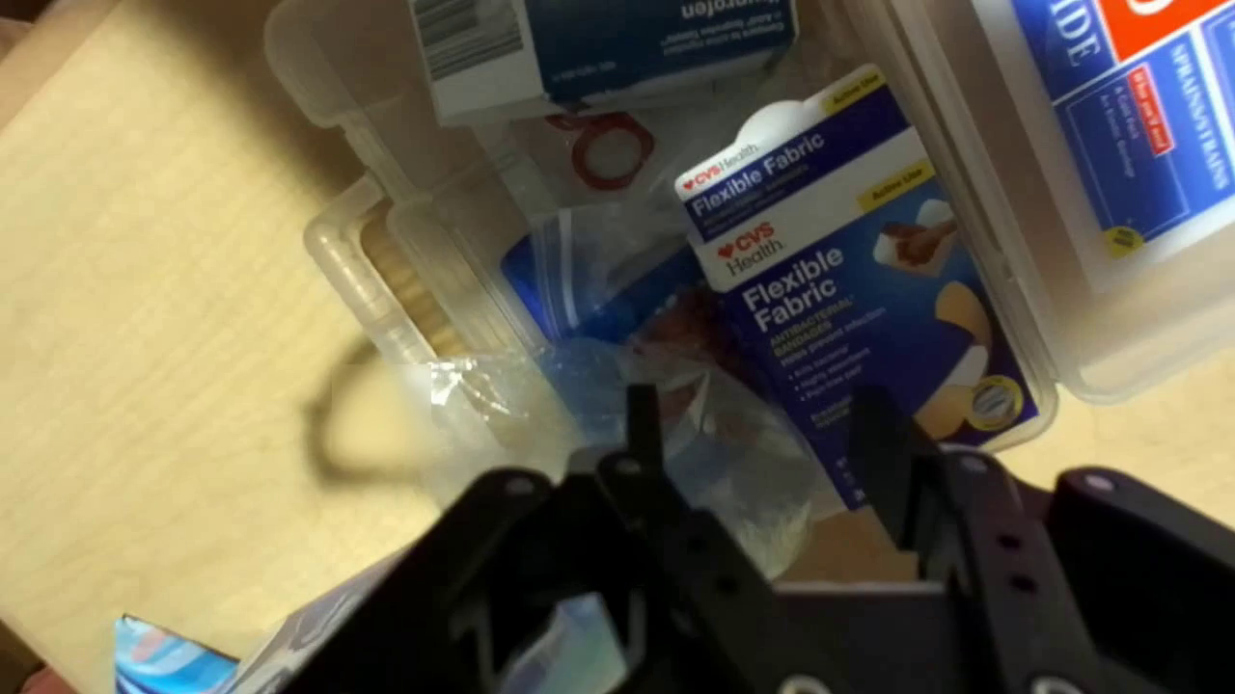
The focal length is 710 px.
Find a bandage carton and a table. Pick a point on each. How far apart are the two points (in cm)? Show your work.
Bandage carton: at (848, 269), depth ~ 22.0 cm
Table: at (146, 336), depth ~ 35.7 cm
Offset across the image ~ 31.1 cm
Depth offset = 35.7 - 22.0 = 13.7 cm
Straight-line distance = sqrt(offset across the image**2 + depth offset**2) = sqrt(31.1**2 + 13.7**2) = 34.0 cm
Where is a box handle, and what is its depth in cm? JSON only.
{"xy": [359, 286], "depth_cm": 27.4}
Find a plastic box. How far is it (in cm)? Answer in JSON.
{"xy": [318, 59], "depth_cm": 23.6}
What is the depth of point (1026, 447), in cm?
30.9
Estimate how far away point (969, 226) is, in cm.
22.8
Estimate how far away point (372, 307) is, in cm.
27.6
